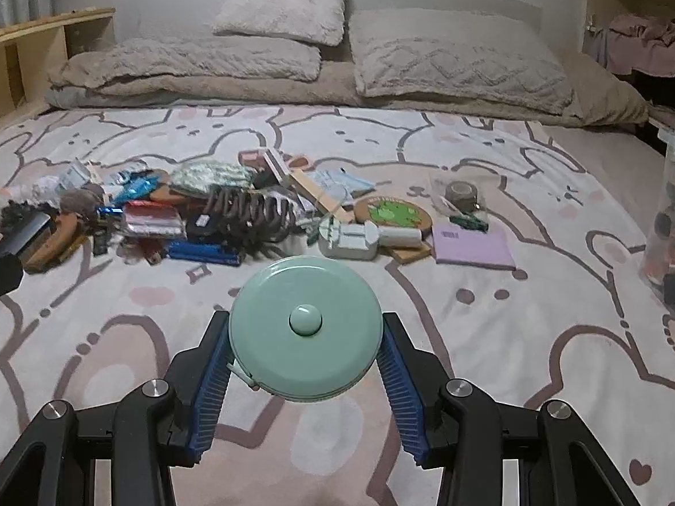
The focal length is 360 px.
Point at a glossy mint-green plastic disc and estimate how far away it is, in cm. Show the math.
Pixel: (304, 319)
Edge pixels: (235, 298), (375, 355)
Apparent size = √((375 - 235)² + (355 - 298)²) = 151 px
Real size ≈ 4.7 cm
Depth = focal length × real size / apparent size = 360 × 4.7 / 151 = 11.2 cm
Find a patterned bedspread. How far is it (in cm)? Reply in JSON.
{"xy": [298, 492], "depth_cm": 16.8}
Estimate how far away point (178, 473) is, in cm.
17.4
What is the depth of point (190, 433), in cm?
6.6
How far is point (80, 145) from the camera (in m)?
0.639
